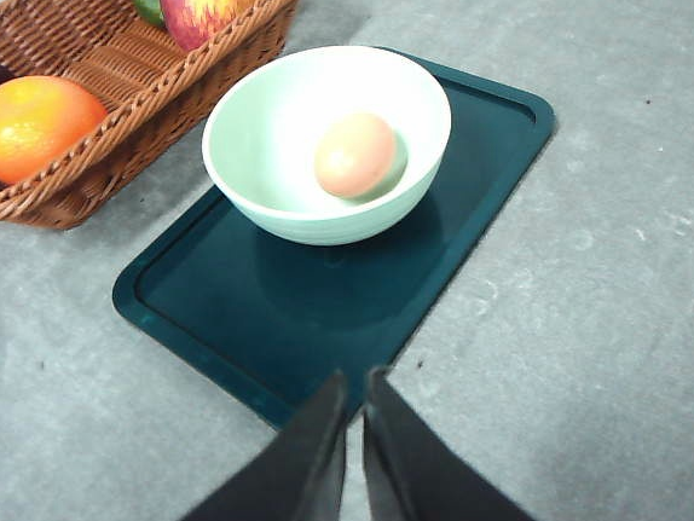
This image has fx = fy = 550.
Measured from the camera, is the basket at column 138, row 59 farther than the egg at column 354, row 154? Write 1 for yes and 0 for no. 1
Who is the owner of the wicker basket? This cannot be determined from the photo.
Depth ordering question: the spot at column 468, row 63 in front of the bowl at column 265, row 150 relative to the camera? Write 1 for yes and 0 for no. 0
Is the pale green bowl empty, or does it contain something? It contains an egg.
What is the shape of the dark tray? The dark tray is rectangular with rounded corners.
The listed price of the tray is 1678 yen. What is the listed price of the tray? The listed price of the tray is 1678 yen.
